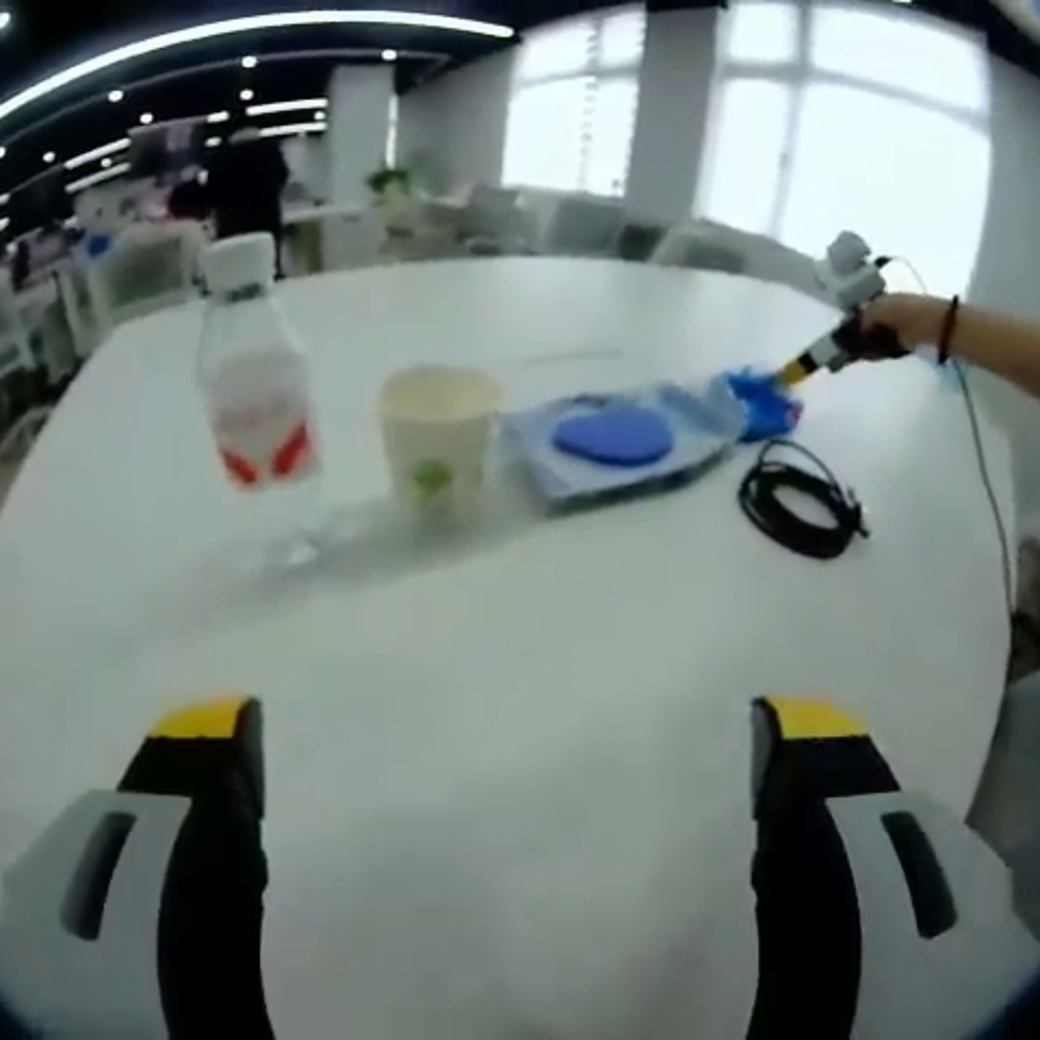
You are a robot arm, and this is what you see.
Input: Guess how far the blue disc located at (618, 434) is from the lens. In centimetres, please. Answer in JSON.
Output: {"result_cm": 35.6}
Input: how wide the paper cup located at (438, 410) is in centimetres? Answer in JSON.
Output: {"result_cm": 5.7}
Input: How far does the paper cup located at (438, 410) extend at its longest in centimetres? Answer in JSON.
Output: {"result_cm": 8.6}
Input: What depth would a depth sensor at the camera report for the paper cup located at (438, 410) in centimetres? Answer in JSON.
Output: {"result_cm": 23.6}
